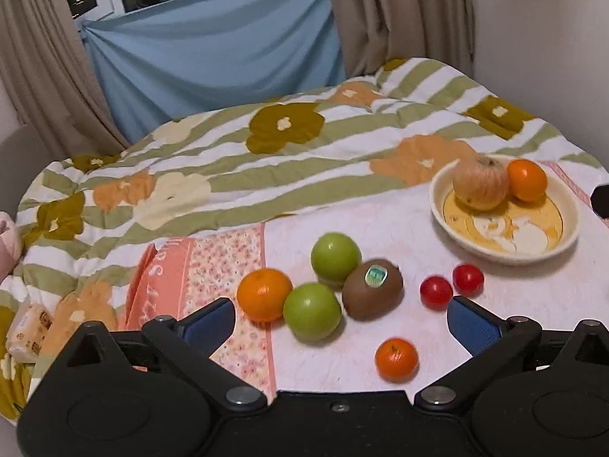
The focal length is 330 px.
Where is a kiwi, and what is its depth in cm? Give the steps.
Location: (372, 290)
Opposite edges: (343, 304), (401, 275)
Span in pixels = √((401 − 343)² + (304 − 275)²) = 65 px
True span ≈ 6.2 cm
Depth = focal length × true span ÷ span in pixels = 330 × 6.2 ÷ 65 = 31.5 cm
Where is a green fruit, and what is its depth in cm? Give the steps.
Location: (310, 310)
Opposite edges: (297, 286), (325, 336)
Span in pixels = √((325 − 297)² + (336 − 286)²) = 57 px
True span ≈ 5.2 cm
Depth = focal length × true span ÷ span in pixels = 330 × 5.2 ÷ 57 = 30.1 cm
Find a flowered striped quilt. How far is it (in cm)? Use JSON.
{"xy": [212, 172], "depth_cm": 89.7}
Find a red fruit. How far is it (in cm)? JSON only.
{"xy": [436, 292], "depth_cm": 30.0}
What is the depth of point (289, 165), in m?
0.870
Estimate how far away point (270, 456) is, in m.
0.043
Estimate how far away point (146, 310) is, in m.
0.338
